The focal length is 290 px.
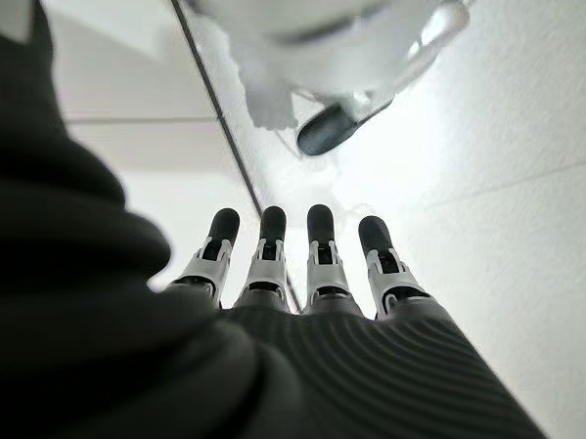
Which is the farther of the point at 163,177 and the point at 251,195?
the point at 251,195

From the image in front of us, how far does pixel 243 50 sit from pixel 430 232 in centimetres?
52.9

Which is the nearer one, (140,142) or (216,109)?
(140,142)

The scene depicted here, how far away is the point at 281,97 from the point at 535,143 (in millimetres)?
478

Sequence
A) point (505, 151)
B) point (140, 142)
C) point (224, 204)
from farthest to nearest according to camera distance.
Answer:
1. point (505, 151)
2. point (224, 204)
3. point (140, 142)

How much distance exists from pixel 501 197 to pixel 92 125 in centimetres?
68.2

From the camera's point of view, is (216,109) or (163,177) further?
(216,109)

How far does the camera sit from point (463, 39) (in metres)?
0.522

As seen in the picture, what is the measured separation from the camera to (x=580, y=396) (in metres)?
0.710

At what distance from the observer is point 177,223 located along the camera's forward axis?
315 mm

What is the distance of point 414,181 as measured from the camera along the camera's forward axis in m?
0.608

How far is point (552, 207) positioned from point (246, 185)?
59.0 centimetres

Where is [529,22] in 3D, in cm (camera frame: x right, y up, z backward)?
(39.1, 32.6, -50.1)

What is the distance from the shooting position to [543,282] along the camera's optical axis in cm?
64.1

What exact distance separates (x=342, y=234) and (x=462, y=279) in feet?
0.898

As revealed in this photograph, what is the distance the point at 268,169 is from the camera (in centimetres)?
63.1

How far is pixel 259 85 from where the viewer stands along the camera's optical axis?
580 millimetres

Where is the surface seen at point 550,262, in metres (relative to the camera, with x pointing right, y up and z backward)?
(0.523, -0.088, -0.627)

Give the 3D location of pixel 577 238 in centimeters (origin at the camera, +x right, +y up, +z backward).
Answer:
(55.9, -3.7, -60.5)

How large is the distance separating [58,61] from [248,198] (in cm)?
33.8

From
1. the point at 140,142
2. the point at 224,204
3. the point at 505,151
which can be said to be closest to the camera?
the point at 140,142

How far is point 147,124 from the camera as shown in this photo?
315 millimetres

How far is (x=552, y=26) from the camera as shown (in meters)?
0.498
